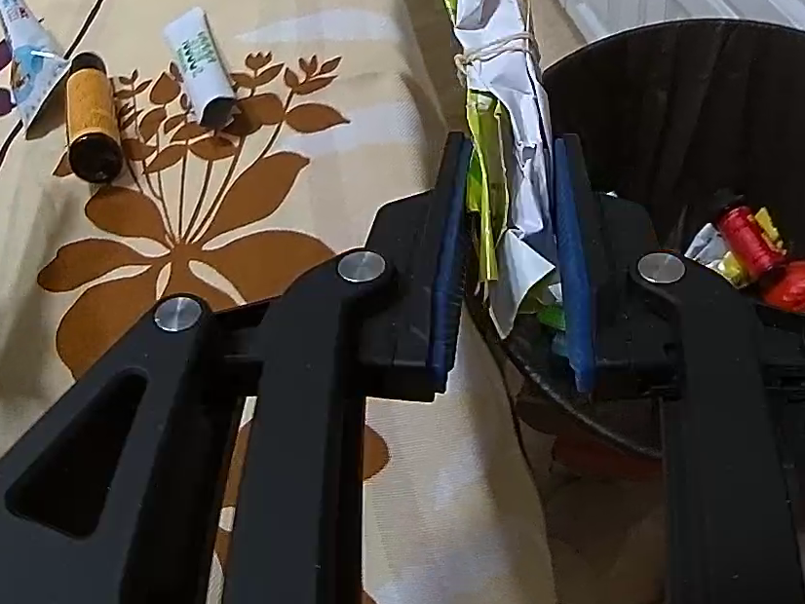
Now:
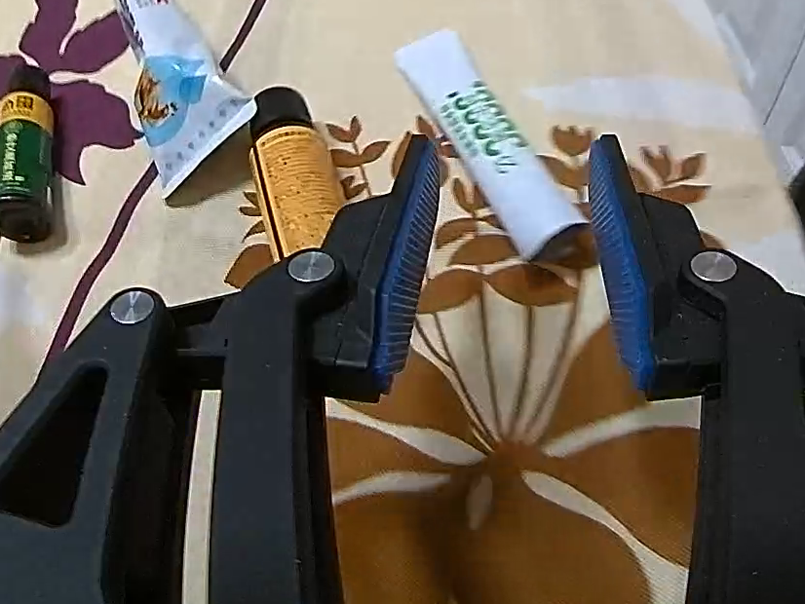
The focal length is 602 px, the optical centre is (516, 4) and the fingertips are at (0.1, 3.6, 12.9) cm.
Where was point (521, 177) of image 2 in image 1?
[204, 78]
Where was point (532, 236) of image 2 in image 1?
[201, 109]
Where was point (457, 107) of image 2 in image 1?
[184, 48]
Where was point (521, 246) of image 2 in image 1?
[198, 118]
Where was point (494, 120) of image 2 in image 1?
[200, 50]
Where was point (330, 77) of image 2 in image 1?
[124, 50]
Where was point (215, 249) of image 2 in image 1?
[51, 157]
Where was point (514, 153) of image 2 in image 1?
[204, 65]
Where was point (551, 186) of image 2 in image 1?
[224, 83]
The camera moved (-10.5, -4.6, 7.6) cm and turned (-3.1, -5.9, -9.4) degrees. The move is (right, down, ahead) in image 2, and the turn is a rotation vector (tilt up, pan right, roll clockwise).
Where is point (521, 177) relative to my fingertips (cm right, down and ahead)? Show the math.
Same point in image 1: (204, 78)
Lens distortion: too large to triangulate
Estimated depth ≈ 15.2 cm
Right of the camera = (x - centre x) · depth / focal length = (521 - 516) · 15.2 / 602 = 0.1 cm
Down from the camera = (y - centre y) · depth / focal length = (177 - 4) · 15.2 / 602 = 4.4 cm
From the fingertips = (right, down, depth) - fingertips = (0.1, 4.4, 15.2) - (0.1, 3.6, 12.9) = (0.0, 0.8, 2.3) cm
Is that point where the fingertips would close? no
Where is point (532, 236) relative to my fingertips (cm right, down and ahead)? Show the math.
Same point in image 1: (201, 109)
Lens distortion: too large to triangulate
Estimated depth ≈ 13.9 cm
Right of the camera ≈ 0.4 cm
Down from the camera ≈ 5.7 cm
From the fingertips = (right, down, depth) - fingertips = (0.4, 5.7, 13.9) - (0.1, 3.6, 12.9) = (0.3, 2.1, 1.0) cm
Is that point where the fingertips would close? no
